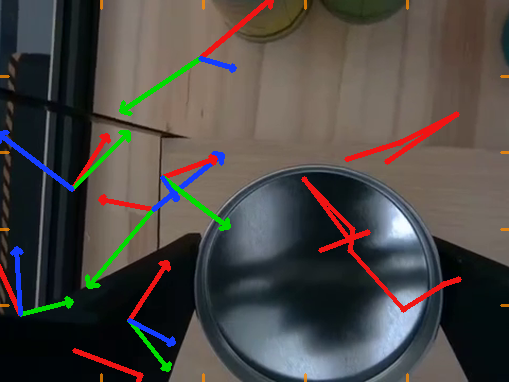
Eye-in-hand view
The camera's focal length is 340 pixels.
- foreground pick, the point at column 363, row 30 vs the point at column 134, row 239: point at column 363, row 30
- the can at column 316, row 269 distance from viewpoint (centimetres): 9
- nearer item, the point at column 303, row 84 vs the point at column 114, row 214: point at column 303, row 84
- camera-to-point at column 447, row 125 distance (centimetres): 20
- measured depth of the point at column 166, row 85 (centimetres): 24
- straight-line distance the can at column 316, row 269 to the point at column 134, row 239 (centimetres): 19
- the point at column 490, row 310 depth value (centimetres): 7
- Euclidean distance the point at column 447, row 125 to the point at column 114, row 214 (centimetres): 23
